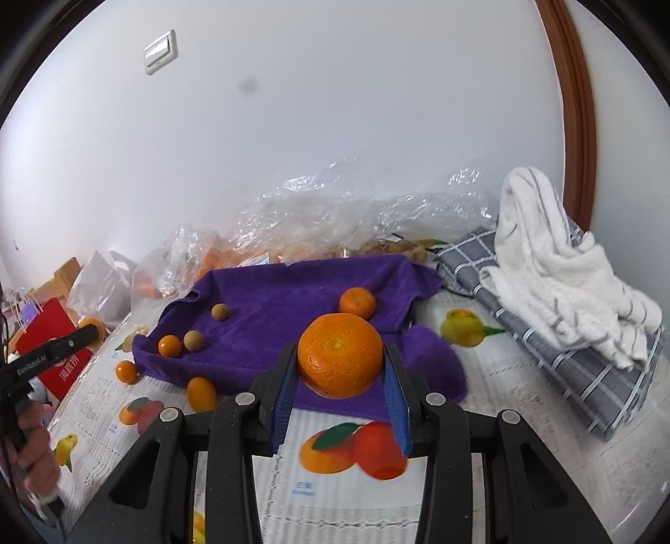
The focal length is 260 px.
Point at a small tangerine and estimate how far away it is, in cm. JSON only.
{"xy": [357, 301], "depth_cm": 28.1}
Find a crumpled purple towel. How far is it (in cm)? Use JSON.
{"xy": [284, 305], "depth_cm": 34.6}
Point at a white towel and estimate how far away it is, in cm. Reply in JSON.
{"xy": [557, 272], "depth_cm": 18.6}
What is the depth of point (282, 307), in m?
0.341
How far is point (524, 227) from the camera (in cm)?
23.6
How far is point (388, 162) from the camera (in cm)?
39.6
